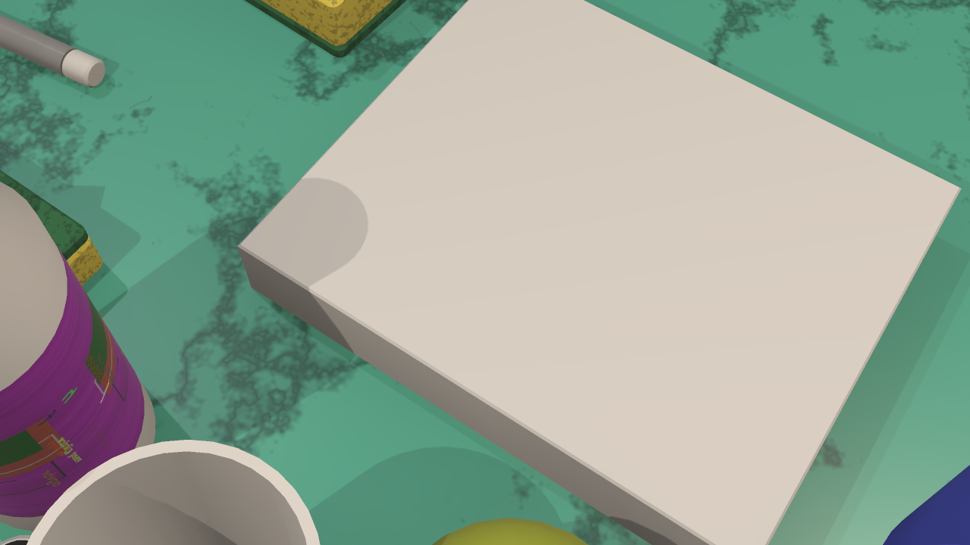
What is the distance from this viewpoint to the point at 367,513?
342 mm

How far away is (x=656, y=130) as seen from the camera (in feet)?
1.259

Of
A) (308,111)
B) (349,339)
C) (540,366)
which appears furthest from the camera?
(308,111)

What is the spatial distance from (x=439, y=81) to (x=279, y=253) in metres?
0.091

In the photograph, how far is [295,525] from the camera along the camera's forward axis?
259 millimetres

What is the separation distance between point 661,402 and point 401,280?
92 mm

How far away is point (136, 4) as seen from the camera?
17.64 inches

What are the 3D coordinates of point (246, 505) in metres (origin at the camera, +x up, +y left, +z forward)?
(-0.061, 0.062, 0.278)

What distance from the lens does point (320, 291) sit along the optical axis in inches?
13.68

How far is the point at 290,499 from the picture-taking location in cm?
25.3

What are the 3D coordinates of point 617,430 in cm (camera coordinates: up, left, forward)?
(-4.8, -4.1, 32.6)

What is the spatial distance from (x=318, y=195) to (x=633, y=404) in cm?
12.8

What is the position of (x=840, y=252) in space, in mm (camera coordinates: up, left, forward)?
(7, -119, 360)

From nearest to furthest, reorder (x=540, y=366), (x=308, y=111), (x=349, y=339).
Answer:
(x=540, y=366)
(x=349, y=339)
(x=308, y=111)

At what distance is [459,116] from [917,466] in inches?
7.75

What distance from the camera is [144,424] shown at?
0.341m

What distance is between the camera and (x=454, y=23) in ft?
1.335

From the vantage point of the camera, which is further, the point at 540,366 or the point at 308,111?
the point at 308,111

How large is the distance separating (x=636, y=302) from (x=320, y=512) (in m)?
0.122

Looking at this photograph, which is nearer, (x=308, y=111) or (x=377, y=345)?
(x=377, y=345)

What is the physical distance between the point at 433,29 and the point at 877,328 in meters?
0.215

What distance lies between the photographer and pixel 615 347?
340 mm
